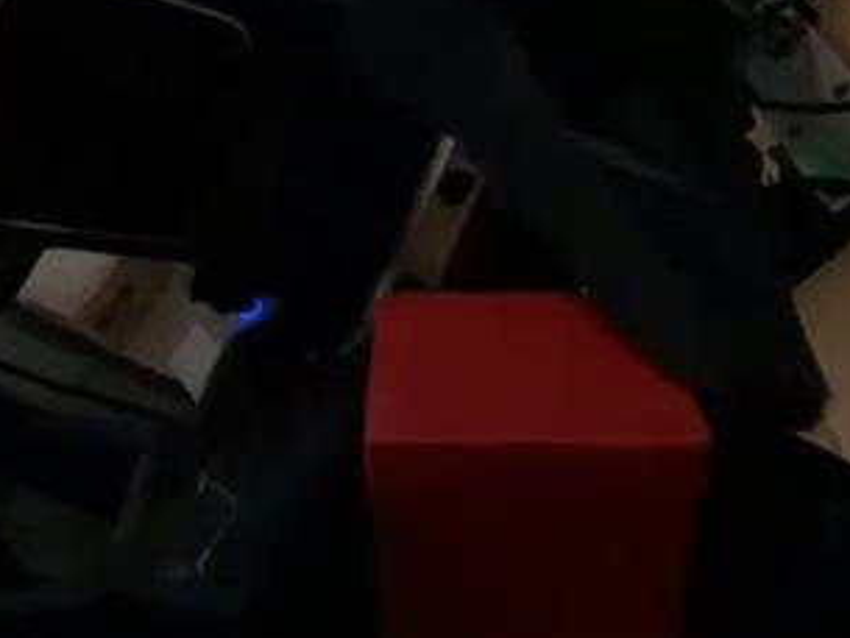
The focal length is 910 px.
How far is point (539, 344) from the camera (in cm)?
9.6
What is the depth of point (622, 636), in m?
0.088
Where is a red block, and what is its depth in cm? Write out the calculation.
Location: (530, 477)
Endpoints: (369, 498), (700, 498)
Size in the image = 700 - 369 = 331 px
Actual size: about 3.0 cm
Depth = focal length * actual size / size in the image = 910 * 3.0 / 331 = 8.2 cm
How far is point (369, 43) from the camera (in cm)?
12.4
